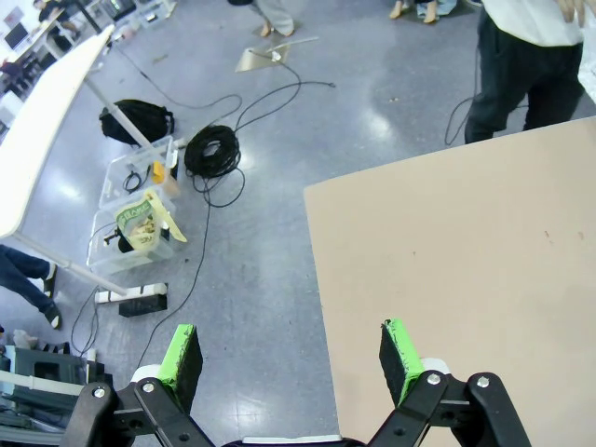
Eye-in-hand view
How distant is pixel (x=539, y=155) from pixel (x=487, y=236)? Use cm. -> 17.1 cm
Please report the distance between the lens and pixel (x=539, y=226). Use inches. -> 14.5 in
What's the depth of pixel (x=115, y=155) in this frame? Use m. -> 2.279 m
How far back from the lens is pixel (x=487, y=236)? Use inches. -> 15.4 in
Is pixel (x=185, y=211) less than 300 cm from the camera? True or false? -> True
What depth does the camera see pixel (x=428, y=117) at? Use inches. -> 60.6 in
